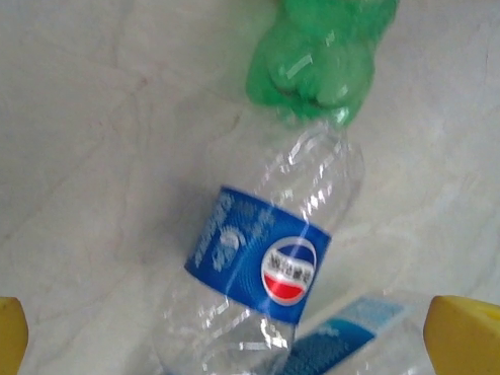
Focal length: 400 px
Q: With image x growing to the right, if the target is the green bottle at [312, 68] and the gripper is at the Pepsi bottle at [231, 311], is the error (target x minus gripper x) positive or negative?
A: positive
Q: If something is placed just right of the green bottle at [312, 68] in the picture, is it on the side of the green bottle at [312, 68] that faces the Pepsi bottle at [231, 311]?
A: no
